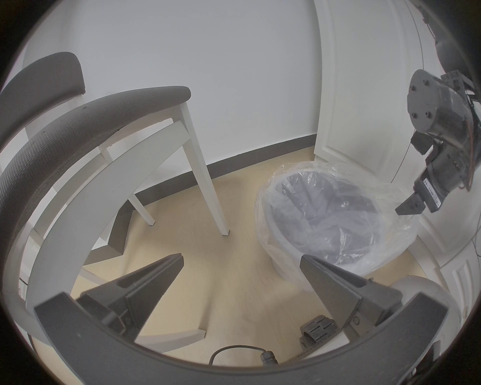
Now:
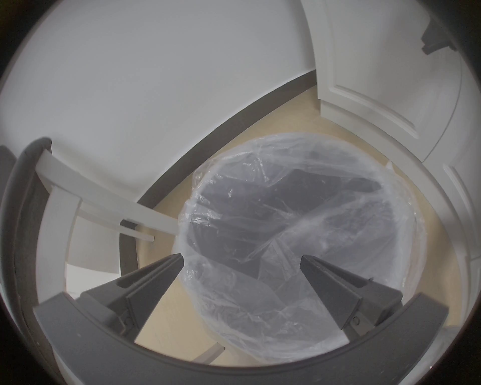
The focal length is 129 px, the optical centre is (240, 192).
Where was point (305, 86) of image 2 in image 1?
[307, 144]
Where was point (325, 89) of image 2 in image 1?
[320, 148]
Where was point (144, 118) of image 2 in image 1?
[195, 125]
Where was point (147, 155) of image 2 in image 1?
[182, 152]
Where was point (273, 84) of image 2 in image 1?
[285, 137]
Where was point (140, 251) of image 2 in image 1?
[132, 230]
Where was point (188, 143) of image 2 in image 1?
[215, 157]
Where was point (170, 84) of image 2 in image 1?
[223, 112]
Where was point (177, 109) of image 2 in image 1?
[219, 130]
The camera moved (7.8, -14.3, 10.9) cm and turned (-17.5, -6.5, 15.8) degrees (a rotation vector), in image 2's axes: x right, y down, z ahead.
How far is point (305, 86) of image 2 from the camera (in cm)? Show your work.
Match in image 1: (307, 144)
Lens distortion: too large to triangulate
Depth ≈ 52.1 cm
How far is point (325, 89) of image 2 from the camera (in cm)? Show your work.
Match in image 1: (320, 148)
Lens distortion: too large to triangulate
Depth ≈ 30.8 cm
